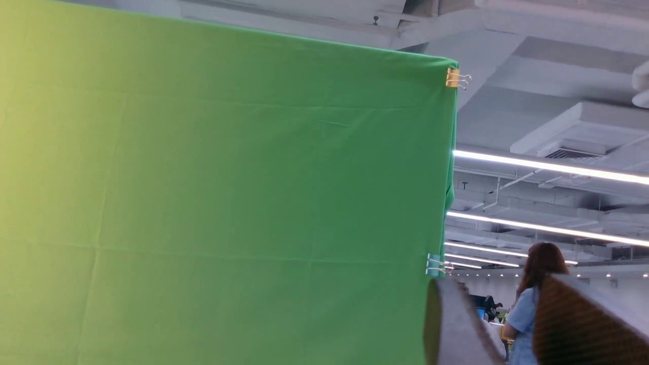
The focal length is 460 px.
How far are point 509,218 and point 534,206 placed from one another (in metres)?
0.245

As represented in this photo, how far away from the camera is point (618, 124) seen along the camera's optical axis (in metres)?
2.820

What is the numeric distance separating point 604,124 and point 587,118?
0.105 m

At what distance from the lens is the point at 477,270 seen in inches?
161.38

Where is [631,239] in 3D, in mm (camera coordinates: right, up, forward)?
(2546, -416, 3955)

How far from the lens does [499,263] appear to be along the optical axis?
13.401 feet

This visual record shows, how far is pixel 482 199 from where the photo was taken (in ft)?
13.335

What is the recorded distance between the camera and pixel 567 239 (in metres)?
4.113

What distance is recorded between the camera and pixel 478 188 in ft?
13.398

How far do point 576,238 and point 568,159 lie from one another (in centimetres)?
108.1

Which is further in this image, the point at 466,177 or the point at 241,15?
the point at 466,177

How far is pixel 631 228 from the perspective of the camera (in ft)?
13.056

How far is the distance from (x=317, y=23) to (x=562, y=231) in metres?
2.887

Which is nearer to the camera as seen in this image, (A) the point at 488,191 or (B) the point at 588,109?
(B) the point at 588,109

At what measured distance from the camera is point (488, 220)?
4.107 m

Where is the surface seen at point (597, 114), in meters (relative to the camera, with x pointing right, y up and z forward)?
(1.613, 0.468, 2.837)

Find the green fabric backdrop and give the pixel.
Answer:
(228, 203)
